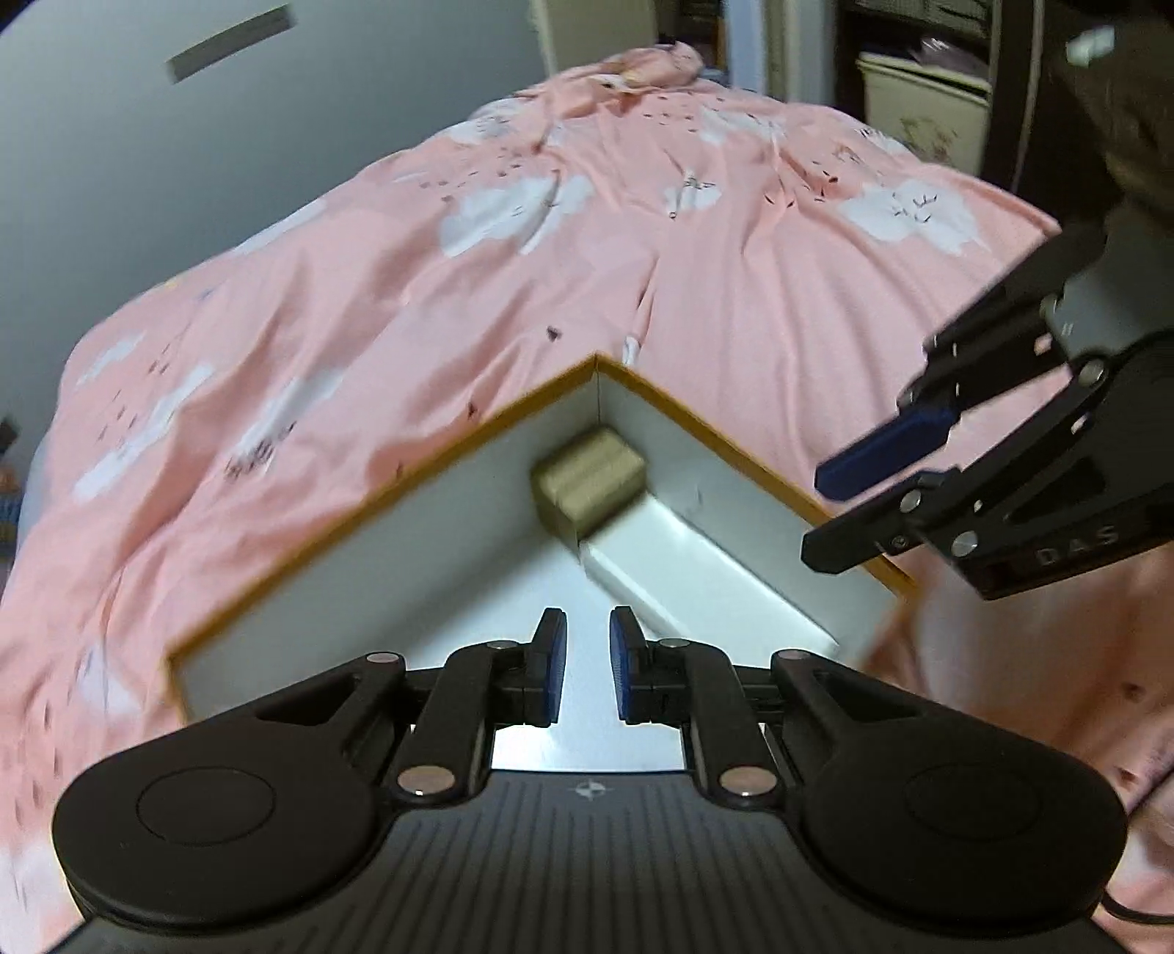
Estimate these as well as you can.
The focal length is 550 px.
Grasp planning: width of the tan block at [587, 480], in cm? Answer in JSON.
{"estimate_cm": 7.3}

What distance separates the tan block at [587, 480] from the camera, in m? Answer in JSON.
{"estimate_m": 0.328}

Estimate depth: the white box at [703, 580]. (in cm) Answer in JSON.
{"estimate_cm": 31.7}

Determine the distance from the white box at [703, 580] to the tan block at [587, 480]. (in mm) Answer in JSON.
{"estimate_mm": 91}

